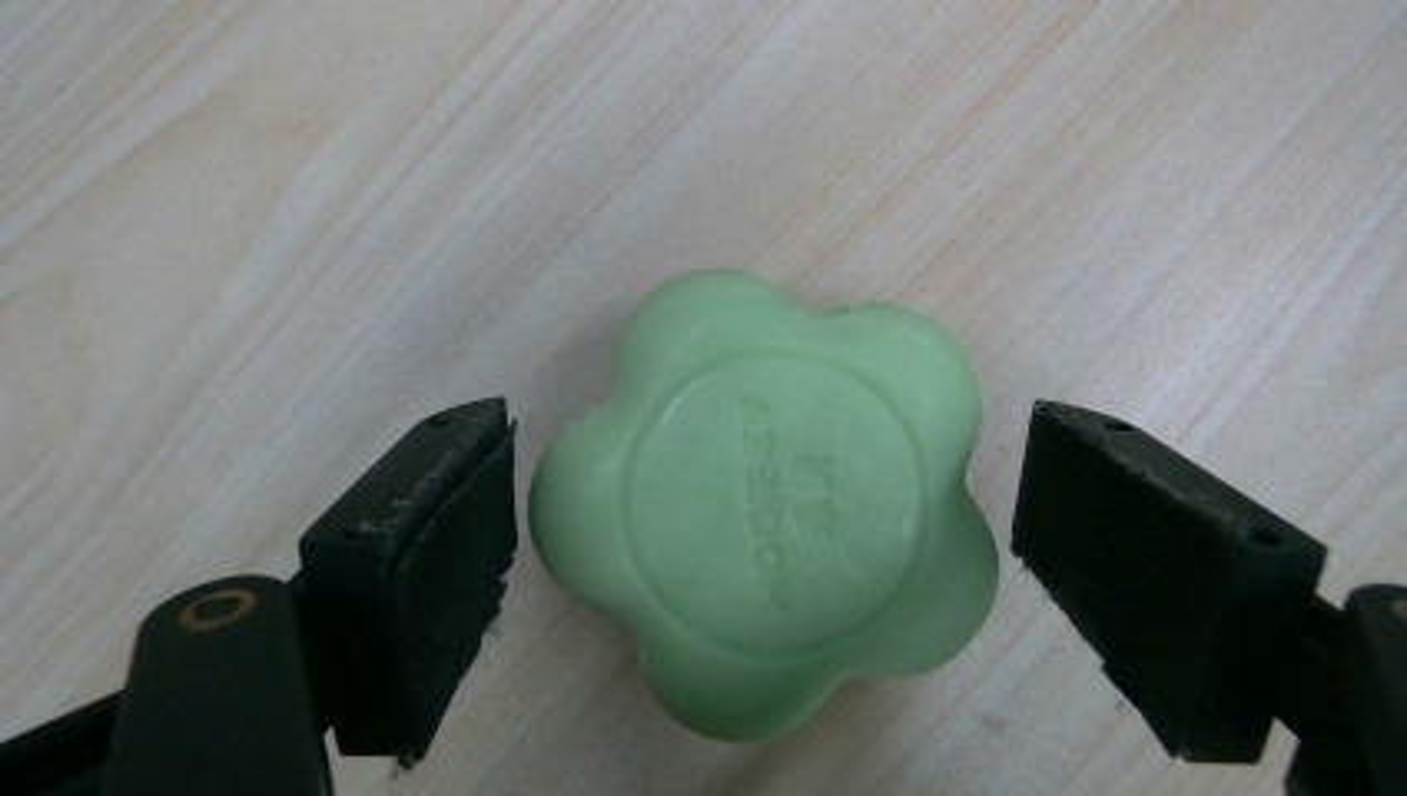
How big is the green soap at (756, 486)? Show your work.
Real size ≈ 6.1 cm
Opposite edges: (734, 272), (783, 731)
Size in the image = √((783 - 734)² + (731 - 272)²) = 462 px
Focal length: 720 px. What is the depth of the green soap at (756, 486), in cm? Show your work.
Depth = focal length · real size / size in the image = 720 · 6.1 / 462 = 9.5 cm
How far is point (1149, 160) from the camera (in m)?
0.129
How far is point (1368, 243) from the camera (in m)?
0.127
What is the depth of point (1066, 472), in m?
0.086
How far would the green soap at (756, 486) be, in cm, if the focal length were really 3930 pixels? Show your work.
Depth = focal length · real size / size in the image = 3930 · 6.1 / 462 = 51.9 cm
